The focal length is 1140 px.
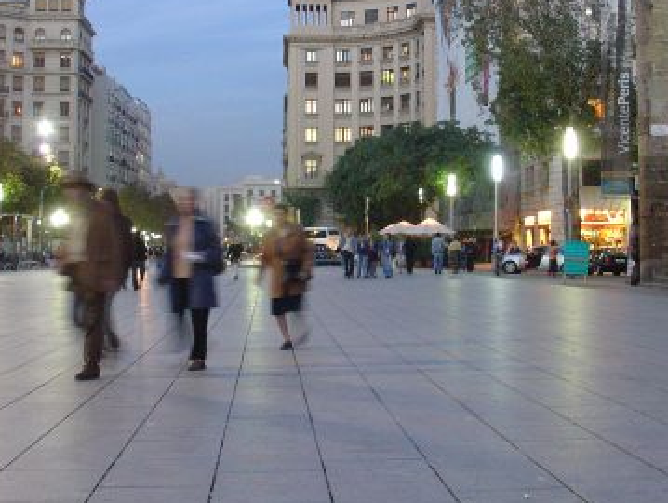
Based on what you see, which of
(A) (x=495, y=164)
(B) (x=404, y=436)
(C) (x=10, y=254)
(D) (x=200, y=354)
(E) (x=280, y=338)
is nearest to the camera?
(B) (x=404, y=436)

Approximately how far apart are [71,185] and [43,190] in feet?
228

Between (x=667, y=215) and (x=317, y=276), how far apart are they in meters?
18.6

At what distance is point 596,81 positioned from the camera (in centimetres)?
3916

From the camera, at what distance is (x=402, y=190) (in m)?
74.3

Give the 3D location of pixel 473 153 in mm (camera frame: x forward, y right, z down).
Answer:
(70643, 8685, -6077)

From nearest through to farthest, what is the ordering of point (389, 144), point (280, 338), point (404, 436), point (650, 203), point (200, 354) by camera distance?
point (404, 436)
point (200, 354)
point (280, 338)
point (650, 203)
point (389, 144)

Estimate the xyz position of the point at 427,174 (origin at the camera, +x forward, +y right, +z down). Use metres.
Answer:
(71.55, 5.86, -4.86)

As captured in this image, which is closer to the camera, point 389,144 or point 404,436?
point 404,436

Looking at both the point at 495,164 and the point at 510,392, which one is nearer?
the point at 510,392

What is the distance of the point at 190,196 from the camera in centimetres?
1114

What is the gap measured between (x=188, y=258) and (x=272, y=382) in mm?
1847

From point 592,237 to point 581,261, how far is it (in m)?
23.7

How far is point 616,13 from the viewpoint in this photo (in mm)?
36430

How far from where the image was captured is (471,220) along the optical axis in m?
74.3

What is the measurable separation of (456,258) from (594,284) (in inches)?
563

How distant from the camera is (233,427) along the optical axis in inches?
297

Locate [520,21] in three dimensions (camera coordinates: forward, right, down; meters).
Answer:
(38.66, 6.38, -7.87)

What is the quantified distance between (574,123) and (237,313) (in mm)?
22995

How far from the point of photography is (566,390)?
927 centimetres

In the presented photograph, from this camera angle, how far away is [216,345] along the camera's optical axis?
45.4 ft

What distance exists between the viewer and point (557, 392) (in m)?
9.15

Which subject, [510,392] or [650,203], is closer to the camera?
[510,392]
